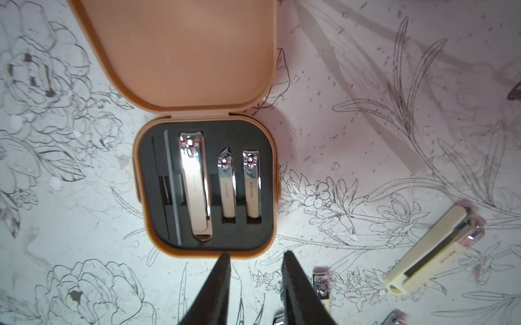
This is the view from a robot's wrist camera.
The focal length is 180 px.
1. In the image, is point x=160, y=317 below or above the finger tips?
below
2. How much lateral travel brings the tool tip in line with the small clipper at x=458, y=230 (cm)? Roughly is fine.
15 cm right
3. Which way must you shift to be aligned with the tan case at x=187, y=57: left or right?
left
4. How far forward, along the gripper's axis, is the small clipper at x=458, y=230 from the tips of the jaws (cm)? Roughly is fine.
4 cm
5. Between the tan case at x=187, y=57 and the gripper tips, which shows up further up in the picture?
the tan case at x=187, y=57
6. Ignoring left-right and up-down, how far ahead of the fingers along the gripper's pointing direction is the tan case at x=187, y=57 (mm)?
67 mm
